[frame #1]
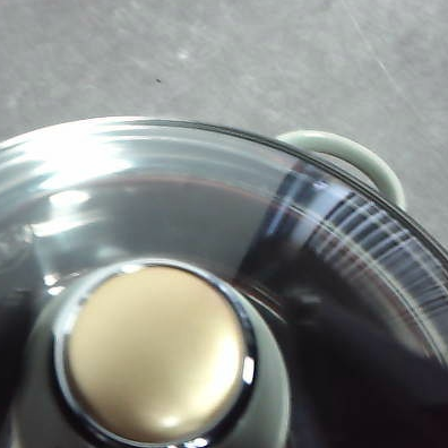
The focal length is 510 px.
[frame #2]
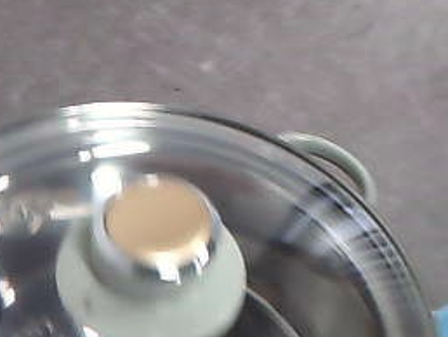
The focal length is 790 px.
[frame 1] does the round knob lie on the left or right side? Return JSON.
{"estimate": "left"}
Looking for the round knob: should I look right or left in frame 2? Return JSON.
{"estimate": "left"}
